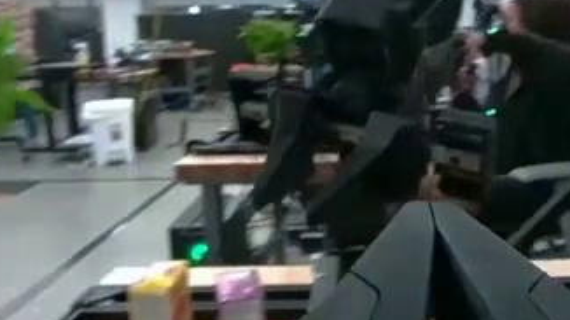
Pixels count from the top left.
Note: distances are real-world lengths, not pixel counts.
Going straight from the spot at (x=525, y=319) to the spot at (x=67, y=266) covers 366.6 cm.
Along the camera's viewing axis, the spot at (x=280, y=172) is 33.4 cm out.
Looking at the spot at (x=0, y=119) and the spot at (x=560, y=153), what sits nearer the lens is the spot at (x=0, y=119).
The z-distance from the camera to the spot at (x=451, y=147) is 33.9 cm.
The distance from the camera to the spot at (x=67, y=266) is 346.8 cm.
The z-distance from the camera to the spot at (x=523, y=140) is 190.1 cm.
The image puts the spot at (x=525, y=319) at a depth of 6.1 cm.
